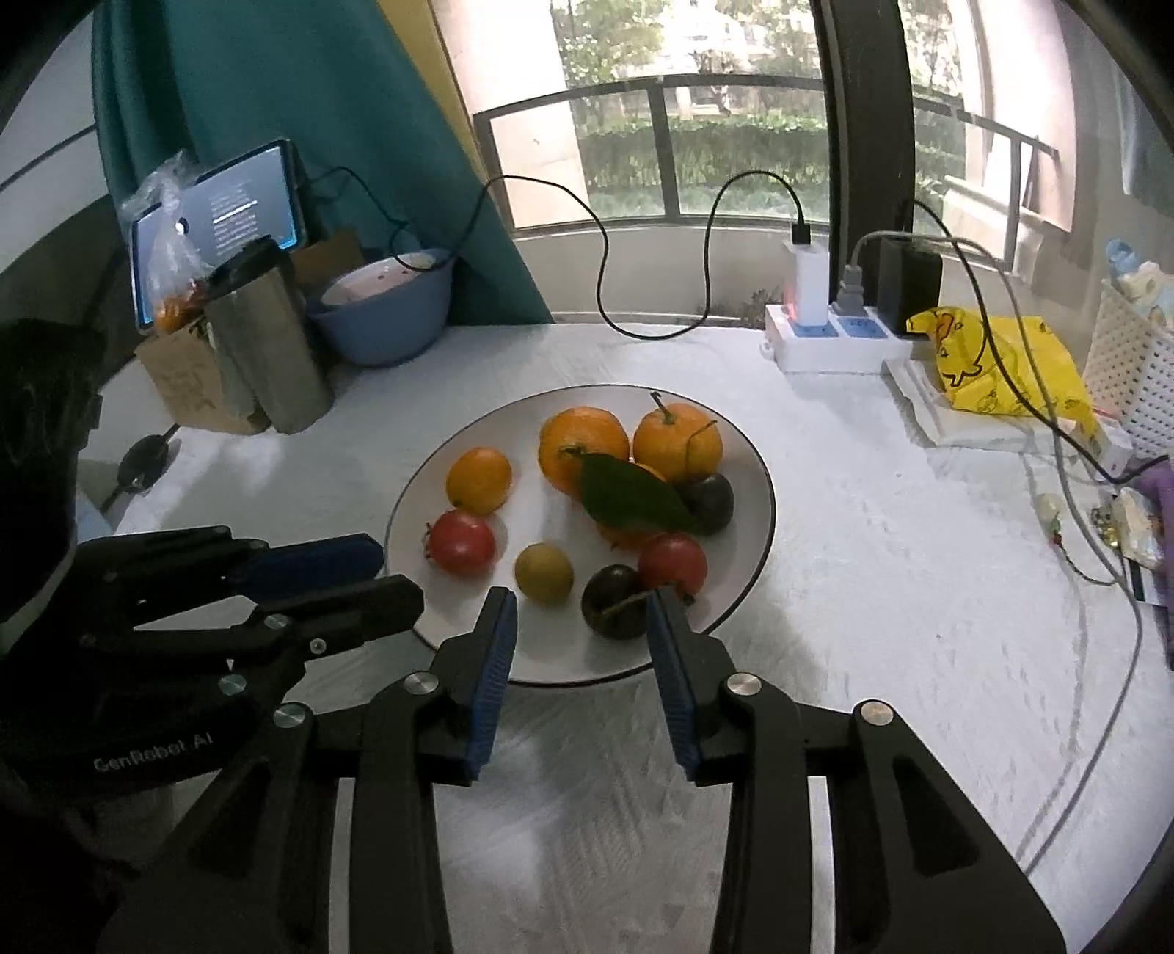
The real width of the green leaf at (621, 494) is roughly 2.3 centimeters.
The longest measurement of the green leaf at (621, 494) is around 3.8 centimeters.
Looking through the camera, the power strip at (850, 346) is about 25.8 centimeters away.
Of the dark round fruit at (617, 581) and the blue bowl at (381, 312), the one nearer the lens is the dark round fruit.
